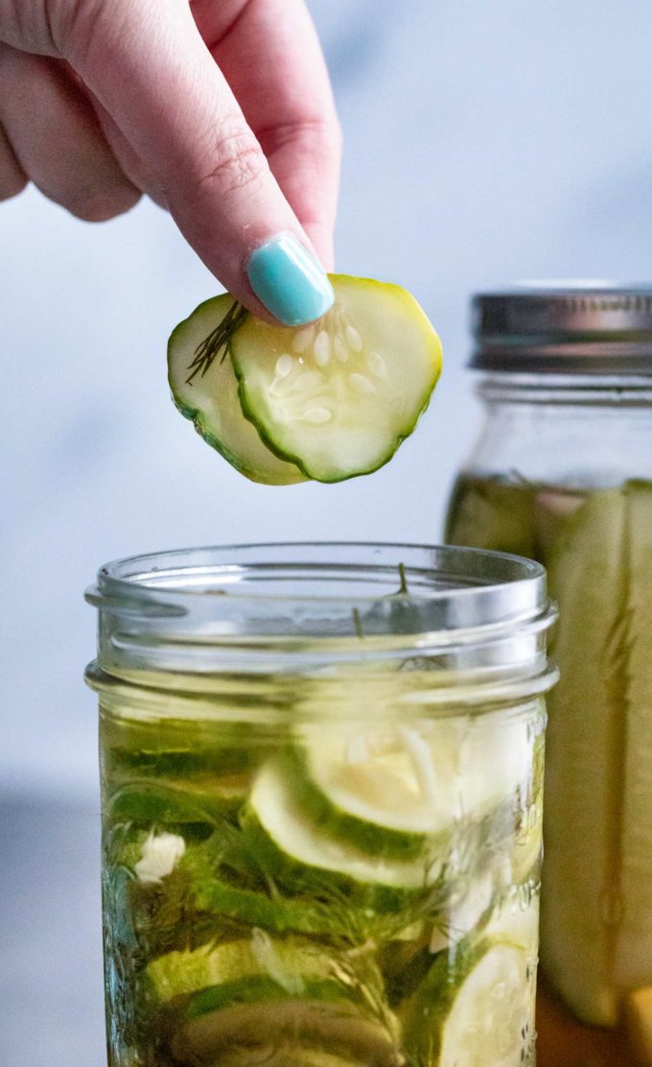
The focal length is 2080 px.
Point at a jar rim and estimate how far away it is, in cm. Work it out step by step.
Location: (326, 611)
Edge pixels: (99, 611), (553, 608)
Span in the image = sqrt((553 - 99)^2 + (611 - 608)^2) = 454 px
Actual span: about 8.3 cm
Depth = focal length * actual span / span in the image = 2080 * 8.3 / 454 = 38.0 cm
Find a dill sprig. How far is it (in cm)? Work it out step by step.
Location: (218, 342)
Edge pixels: (186, 383), (242, 306)
Span in the image = sqrt((242 - 186)^2 + (383 - 306)^2) = 95 px
Actual span: about 1.9 cm
Depth = focal length * actual span / span in the image = 2080 * 1.9 / 95 = 41.6 cm
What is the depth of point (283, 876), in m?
0.367
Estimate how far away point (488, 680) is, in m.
0.385
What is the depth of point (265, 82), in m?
0.587
